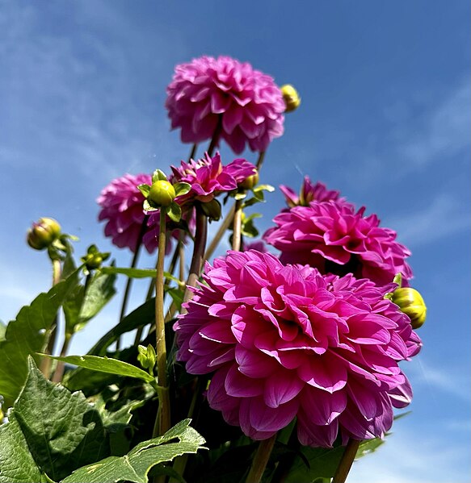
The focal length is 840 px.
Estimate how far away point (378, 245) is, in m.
0.506
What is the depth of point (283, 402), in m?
0.382
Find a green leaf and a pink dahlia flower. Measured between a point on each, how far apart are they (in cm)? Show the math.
Green leaf: pixel (105, 365), depth: about 39.8 cm
Pink dahlia flower: pixel (297, 349), depth: about 39.8 cm
Difference across the image: about 9.1 cm
Depth difference = 39.8 - 39.8 = 0.0 cm
Distance = sqrt(difference across the image^2 + depth difference^2) = sqrt(9.1^2 + 0.0^2) = 9.1 cm
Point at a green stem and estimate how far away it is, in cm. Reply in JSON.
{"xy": [160, 336], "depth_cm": 41.7}
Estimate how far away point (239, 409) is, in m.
0.403
